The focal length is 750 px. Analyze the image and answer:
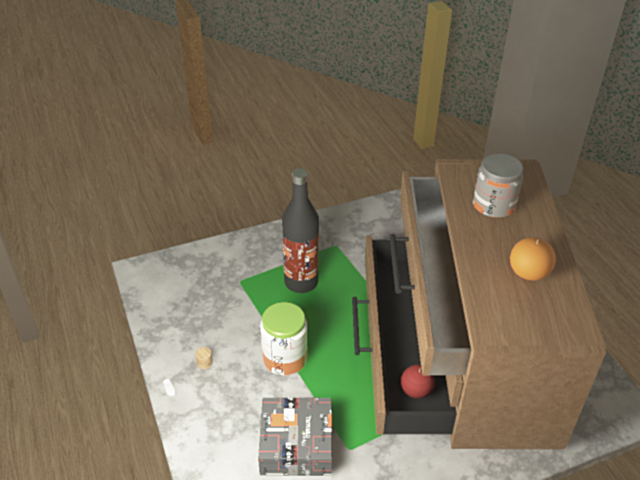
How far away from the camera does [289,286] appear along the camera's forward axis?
5.361ft

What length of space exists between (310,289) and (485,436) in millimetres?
502

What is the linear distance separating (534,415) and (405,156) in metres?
2.409

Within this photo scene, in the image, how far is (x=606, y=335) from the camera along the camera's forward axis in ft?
9.113

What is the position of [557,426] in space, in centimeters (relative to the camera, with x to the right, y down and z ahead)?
(41.5, 32.6, 130.6)

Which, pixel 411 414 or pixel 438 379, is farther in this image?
pixel 438 379

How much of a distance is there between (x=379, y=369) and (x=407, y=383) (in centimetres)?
6.0

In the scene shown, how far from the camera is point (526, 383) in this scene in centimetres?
122.2

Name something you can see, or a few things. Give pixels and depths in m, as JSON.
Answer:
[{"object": "bottle", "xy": [300, 238], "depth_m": 1.524}, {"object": "jar", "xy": [498, 185], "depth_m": 1.347}]

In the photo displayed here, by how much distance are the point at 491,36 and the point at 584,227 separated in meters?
0.986

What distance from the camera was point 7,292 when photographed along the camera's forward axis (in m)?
2.553

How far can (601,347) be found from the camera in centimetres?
117.4

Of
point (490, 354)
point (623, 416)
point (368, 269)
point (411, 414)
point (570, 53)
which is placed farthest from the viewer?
point (570, 53)

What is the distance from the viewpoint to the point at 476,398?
1.249 m

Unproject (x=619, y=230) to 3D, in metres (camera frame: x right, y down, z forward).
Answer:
(1.285, -0.041, 3.208)

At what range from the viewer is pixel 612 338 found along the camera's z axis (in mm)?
2767

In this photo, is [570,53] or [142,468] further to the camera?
[570,53]

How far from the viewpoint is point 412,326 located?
5.074ft
